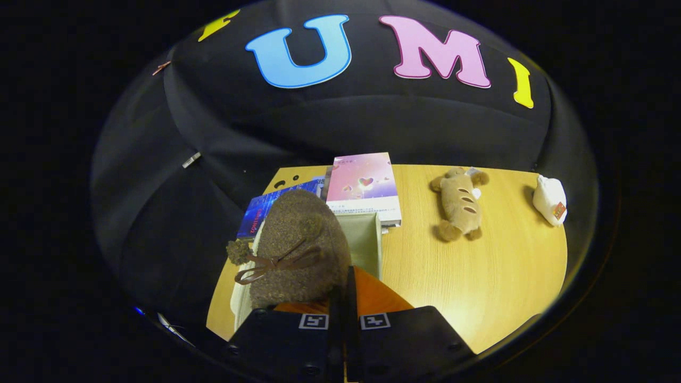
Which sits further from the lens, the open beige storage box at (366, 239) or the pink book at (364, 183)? The pink book
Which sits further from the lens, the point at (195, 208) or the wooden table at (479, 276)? The point at (195, 208)
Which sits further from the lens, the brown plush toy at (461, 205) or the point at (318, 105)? The point at (318, 105)
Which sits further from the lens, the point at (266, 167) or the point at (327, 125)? The point at (266, 167)
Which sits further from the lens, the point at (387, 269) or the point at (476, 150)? The point at (476, 150)
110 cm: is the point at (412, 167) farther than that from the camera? No
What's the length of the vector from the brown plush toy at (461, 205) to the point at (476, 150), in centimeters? 38.7 cm
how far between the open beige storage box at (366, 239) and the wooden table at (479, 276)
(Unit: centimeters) 29.2 cm
